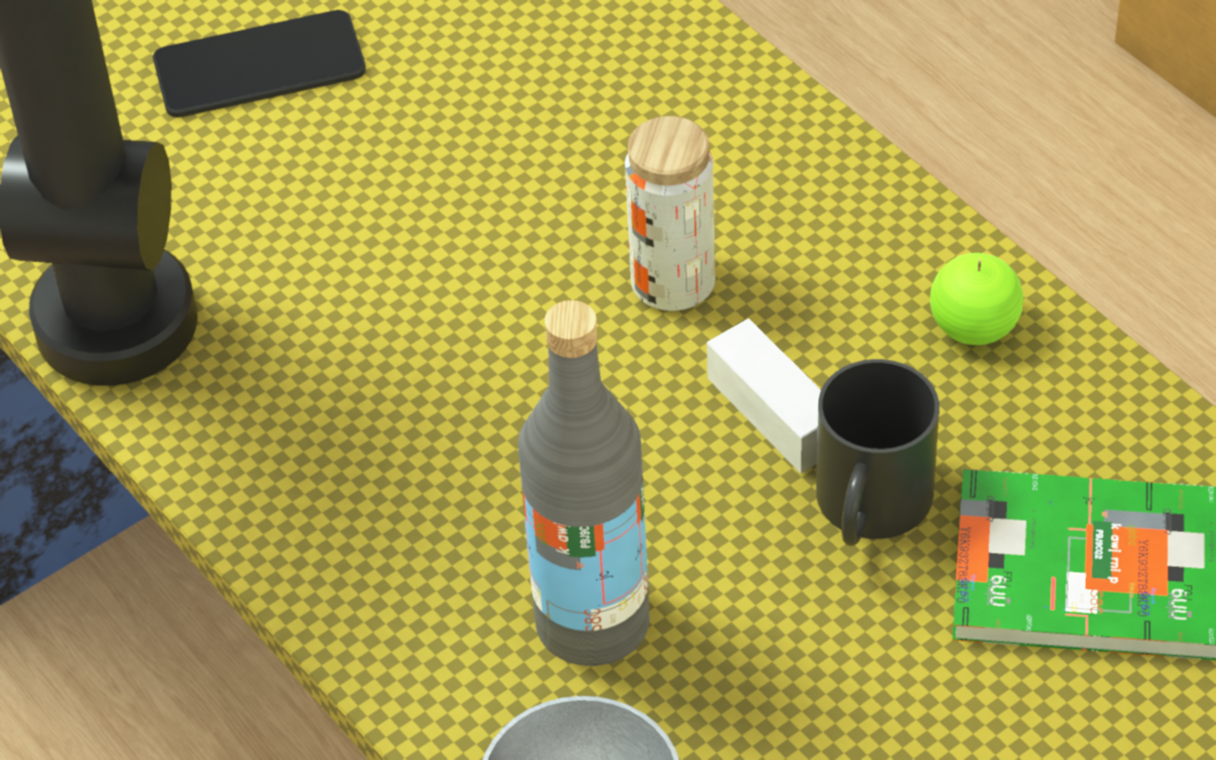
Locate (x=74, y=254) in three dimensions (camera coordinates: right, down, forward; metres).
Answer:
(-0.363, -0.086, 2.104)

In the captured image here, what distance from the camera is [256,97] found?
236.6 centimetres

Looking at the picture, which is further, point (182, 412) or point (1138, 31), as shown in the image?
point (1138, 31)

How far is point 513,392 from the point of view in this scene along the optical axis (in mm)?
2174

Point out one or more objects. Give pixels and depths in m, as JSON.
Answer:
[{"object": "mug", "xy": [870, 476], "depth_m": 2.028}, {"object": "bottle", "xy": [583, 503], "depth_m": 1.889}]

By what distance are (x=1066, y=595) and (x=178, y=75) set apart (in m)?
0.817

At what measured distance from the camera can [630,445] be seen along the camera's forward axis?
188.8cm

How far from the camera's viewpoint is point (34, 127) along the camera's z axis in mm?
2029

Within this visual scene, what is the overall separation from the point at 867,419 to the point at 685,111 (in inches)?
13.98

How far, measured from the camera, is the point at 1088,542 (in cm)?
204.9

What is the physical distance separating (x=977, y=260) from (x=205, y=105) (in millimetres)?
613

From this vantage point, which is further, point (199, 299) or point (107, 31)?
point (107, 31)

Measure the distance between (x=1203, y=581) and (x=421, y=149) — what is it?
0.685m

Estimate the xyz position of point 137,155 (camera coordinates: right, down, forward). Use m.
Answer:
(-0.319, -0.152, 2.093)

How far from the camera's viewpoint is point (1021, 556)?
6.705 feet

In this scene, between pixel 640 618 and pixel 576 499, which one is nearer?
pixel 576 499

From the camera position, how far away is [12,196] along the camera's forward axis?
2.087 meters

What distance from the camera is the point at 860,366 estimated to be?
2058 millimetres
